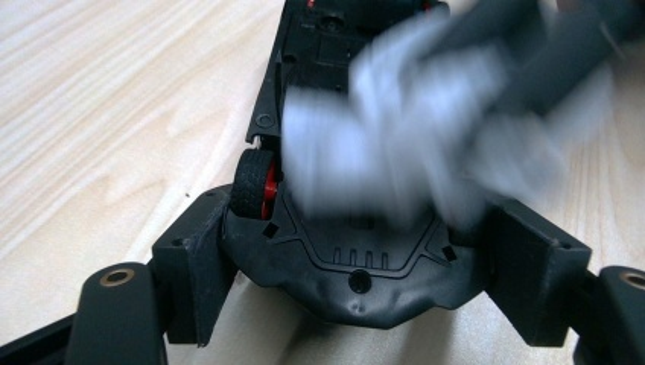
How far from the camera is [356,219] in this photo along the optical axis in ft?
0.246

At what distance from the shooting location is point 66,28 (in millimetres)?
179

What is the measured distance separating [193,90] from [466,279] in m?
0.139

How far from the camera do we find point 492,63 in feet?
0.205

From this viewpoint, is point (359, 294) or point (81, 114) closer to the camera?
point (359, 294)

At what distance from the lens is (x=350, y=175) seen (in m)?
0.075

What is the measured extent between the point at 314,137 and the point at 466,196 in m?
0.038

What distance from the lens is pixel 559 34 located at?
0.055m

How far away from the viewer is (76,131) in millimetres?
142

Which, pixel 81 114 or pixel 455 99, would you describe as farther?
pixel 81 114

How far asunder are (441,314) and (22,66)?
8.69 inches

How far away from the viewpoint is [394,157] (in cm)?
7.2

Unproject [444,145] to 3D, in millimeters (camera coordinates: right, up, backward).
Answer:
(25, 7, -67)

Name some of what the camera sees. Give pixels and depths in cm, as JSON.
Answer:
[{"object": "red hub", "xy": [270, 189], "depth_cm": 7.8}, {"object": "toy car", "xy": [358, 274], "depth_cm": 7.0}]

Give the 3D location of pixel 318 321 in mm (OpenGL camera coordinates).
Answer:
(-1, -44, -104)

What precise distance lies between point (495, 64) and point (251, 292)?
0.093m

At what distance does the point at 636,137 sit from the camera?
0.462 feet

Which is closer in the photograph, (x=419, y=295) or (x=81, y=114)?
(x=419, y=295)
